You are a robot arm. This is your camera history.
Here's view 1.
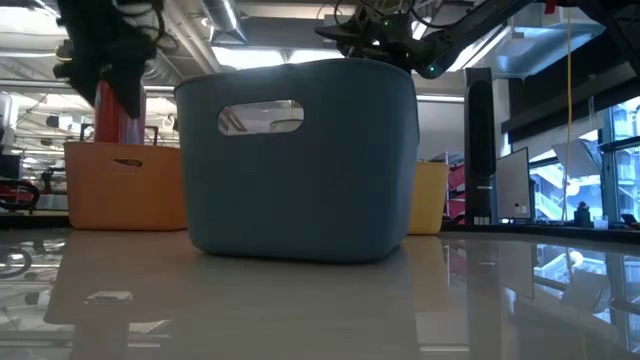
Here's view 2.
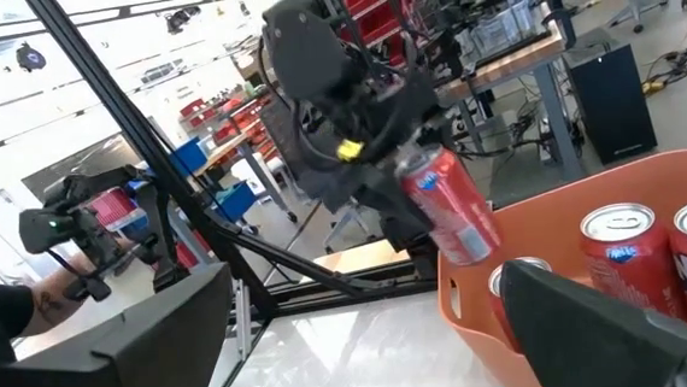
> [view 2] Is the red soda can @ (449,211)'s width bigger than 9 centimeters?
no
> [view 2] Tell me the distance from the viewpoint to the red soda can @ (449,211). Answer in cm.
about 35.2 centimeters
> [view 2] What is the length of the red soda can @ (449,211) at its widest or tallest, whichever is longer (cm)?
about 11.8 centimeters
